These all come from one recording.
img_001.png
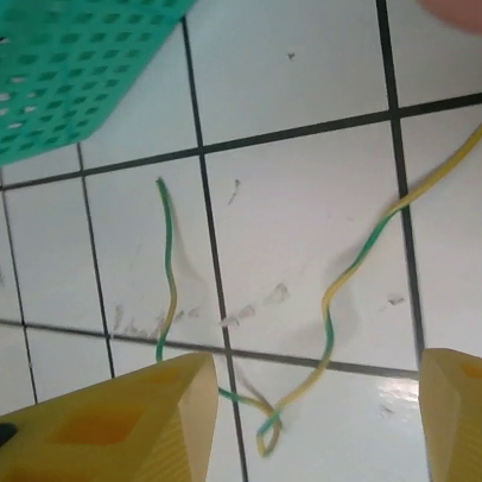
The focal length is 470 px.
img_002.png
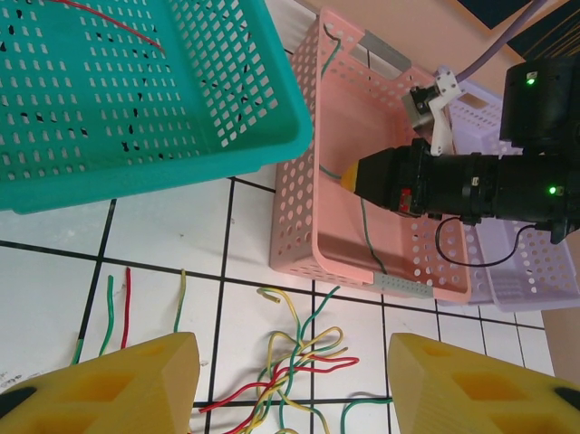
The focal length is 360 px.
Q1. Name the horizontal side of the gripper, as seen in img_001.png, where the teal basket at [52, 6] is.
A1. Left.

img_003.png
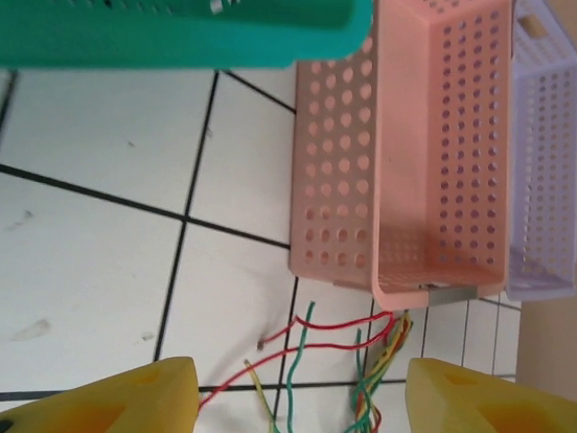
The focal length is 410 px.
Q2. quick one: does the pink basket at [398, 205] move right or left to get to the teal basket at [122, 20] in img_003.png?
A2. Left.

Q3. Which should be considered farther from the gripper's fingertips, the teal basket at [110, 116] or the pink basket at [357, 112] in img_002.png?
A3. The pink basket.

